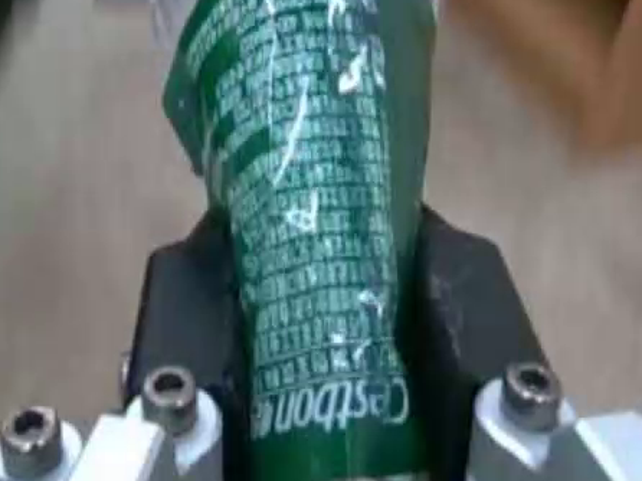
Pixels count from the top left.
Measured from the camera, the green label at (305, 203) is 109 mm away.
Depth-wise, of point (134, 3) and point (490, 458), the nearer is point (490, 458).
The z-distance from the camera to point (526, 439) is 88 mm.
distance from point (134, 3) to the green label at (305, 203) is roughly 816 mm
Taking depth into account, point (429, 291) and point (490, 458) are 24 mm apart.
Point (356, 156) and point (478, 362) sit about 32 mm from each other.
